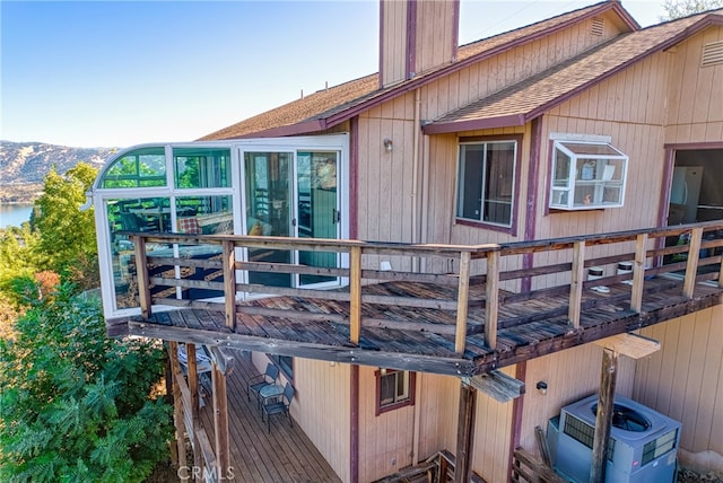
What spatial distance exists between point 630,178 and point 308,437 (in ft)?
20.7

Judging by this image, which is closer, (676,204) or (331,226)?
(331,226)

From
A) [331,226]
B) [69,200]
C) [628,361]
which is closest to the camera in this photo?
[331,226]

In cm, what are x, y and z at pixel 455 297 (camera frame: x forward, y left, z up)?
(511, -117, -69)

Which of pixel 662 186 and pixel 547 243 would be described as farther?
pixel 662 186

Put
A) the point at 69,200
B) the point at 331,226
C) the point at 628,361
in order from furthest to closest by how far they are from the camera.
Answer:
the point at 69,200, the point at 628,361, the point at 331,226

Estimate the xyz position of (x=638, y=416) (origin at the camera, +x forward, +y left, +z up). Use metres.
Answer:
(5.84, -3.92, -2.49)

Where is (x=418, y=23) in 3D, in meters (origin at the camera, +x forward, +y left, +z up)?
(5.95, -0.82, 3.15)

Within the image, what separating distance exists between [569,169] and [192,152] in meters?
4.42

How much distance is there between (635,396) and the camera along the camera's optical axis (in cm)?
683

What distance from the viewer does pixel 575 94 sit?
4.88 m

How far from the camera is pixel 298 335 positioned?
4.04m

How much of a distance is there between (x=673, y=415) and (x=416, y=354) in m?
5.50

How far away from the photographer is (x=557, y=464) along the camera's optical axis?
19.0 feet

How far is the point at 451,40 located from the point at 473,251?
4404 millimetres

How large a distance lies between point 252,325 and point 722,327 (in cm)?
635

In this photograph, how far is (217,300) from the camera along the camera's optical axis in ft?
16.4

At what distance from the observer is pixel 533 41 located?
21.5ft

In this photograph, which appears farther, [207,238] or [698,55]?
[698,55]

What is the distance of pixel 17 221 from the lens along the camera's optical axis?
51750mm

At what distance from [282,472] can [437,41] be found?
6771 mm

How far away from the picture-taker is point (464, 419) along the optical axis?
395cm

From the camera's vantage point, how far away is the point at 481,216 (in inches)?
227
